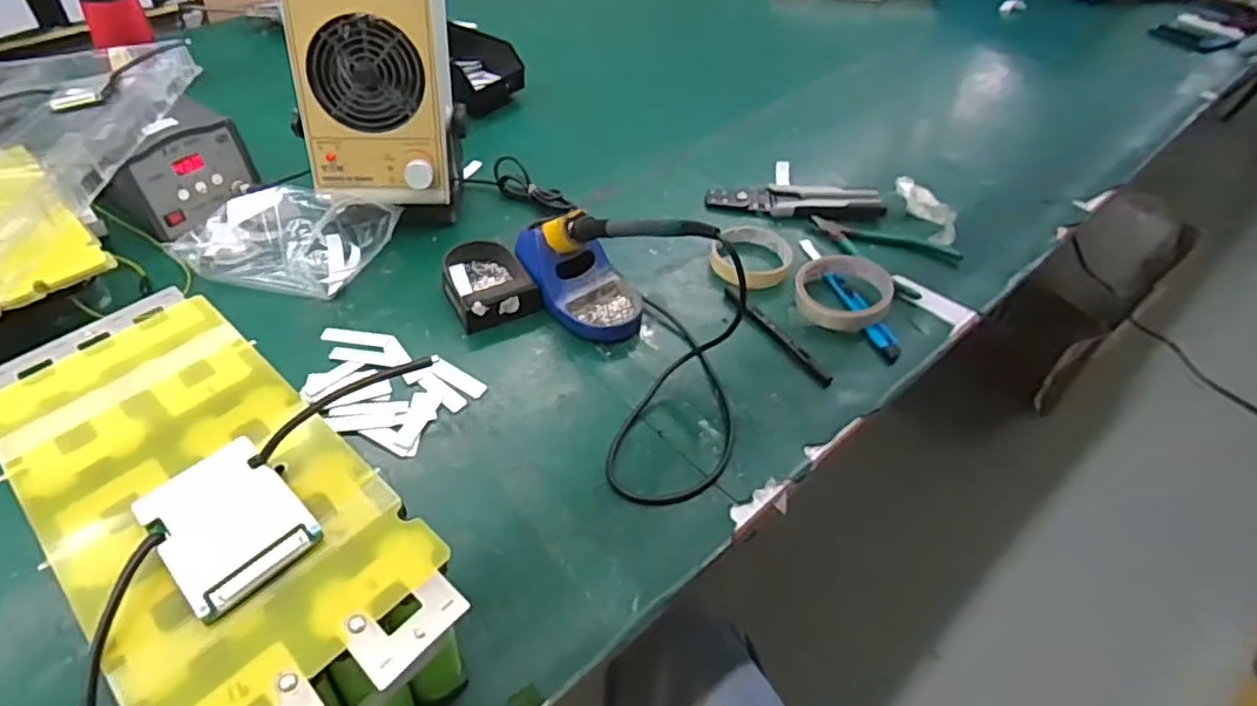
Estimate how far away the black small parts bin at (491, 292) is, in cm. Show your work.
Opposite edges: (470, 241), (499, 324)
Physical size across the view ~ 8.7 cm
Size in pixels = sqrt((499 - 470)**2 + (324 - 241)**2) = 88 px
Focal length ~ 690 px
Distance from the camera = focal length * physical size / size in pixels = 690 * 8.7 / 88 = 68.2 cm
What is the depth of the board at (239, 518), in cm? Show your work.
Opposite edges: (166, 569), (289, 487)
Physical size across the view ~ 7.3 cm
Size in pixels = sqrt((289 - 166)**2 + (569 - 487)**2) = 148 px
Distance from the camera = focal length * physical size / size in pixels = 690 * 7.3 / 148 = 34.0 cm
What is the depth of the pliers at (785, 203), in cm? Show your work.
Opposite edges: (704, 203), (885, 203)
Physical size across the view ~ 21.2 cm
Size in pixels = 885 - 704 = 181 px
Distance from the camera = focal length * physical size / size in pixels = 690 * 21.2 / 181 = 80.8 cm
